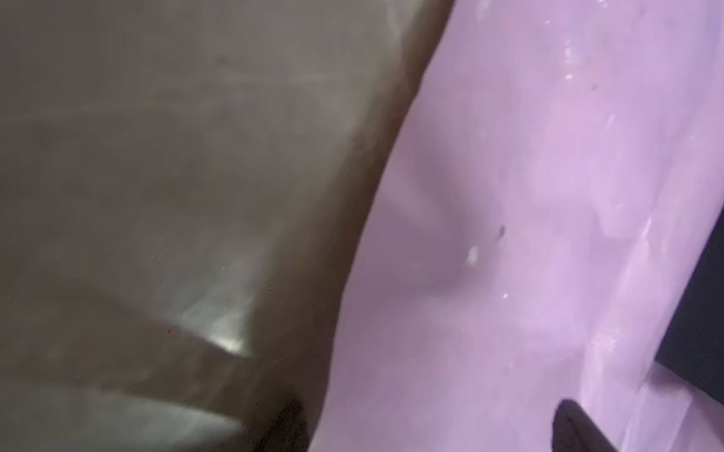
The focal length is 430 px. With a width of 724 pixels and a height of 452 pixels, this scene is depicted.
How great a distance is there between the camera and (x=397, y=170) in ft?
0.292

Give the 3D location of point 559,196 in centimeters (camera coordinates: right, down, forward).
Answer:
(5.7, -0.8, 11.5)

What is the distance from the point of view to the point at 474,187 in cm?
9.9

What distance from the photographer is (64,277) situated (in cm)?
7.0

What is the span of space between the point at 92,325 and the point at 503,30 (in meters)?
0.088

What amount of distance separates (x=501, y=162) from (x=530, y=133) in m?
0.010

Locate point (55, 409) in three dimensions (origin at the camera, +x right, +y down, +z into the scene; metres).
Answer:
(-0.046, 0.025, 0.077)

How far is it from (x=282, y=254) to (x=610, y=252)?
0.385ft

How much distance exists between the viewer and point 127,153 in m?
0.067

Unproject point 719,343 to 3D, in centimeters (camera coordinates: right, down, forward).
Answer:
(17.8, 5.5, 19.2)

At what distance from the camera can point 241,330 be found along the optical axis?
0.088 metres

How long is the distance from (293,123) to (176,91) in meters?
0.018

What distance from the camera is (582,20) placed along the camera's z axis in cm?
9.2

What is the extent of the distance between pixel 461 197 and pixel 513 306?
0.044 m

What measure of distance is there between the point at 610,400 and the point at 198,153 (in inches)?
8.61

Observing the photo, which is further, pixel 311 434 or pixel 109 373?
pixel 311 434

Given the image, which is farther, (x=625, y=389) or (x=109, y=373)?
(x=625, y=389)

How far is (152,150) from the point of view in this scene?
68mm

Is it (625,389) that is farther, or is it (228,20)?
(625,389)

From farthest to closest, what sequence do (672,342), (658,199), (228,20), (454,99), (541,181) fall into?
(672,342), (658,199), (541,181), (454,99), (228,20)

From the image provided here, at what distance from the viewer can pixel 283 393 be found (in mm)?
99

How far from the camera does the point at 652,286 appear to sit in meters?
0.181

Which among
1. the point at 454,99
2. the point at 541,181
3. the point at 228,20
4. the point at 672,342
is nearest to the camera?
the point at 228,20
